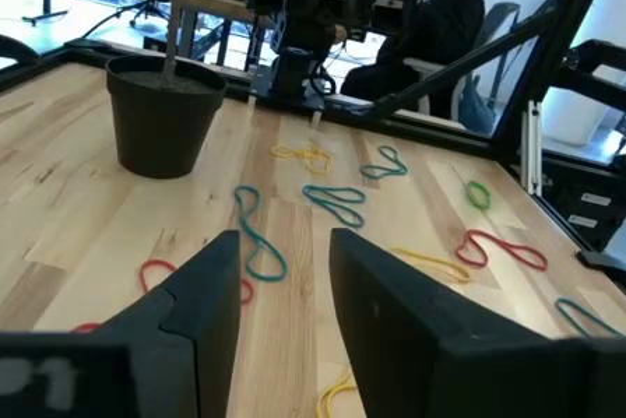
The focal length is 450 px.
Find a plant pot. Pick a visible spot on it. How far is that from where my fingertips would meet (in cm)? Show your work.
Where the fingertips would meet: pixel (291, 250), depth ≈ 11.0 cm
Plant pot: pixel (164, 116), depth ≈ 41.8 cm
Ahead = object depth - fingertip depth = 41.8 - 11.0 = 30.8 cm
Right of the fingertips ≈ -8.8 cm
Down from the fingertips ≈ -6.9 cm
Straight-line distance = √(ahead² + right² + down²) = √(30.8² + (-8.8)² + (-6.9)²) = 32.8 cm
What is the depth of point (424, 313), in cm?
6.5
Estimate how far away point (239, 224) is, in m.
0.420
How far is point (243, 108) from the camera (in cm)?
72.1
